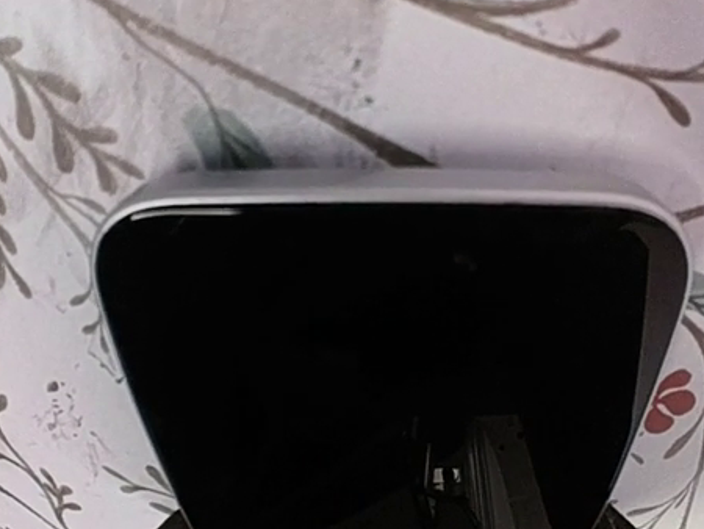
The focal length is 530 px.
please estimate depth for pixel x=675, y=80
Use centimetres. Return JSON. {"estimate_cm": 5.3}
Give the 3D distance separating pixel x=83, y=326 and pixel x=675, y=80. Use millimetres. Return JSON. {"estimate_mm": 88}
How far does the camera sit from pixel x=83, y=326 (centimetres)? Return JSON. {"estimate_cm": 7.5}
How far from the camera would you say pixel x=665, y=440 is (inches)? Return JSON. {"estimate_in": 3.2}
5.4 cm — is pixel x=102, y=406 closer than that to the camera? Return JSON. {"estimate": false}
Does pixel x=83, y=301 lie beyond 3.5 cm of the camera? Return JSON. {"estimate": true}
